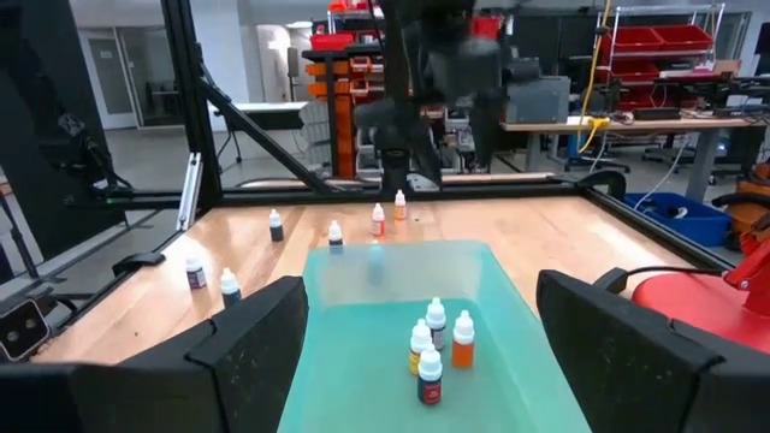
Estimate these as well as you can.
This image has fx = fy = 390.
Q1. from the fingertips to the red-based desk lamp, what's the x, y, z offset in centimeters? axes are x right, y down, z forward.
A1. (29.5, 5.9, 24.3)

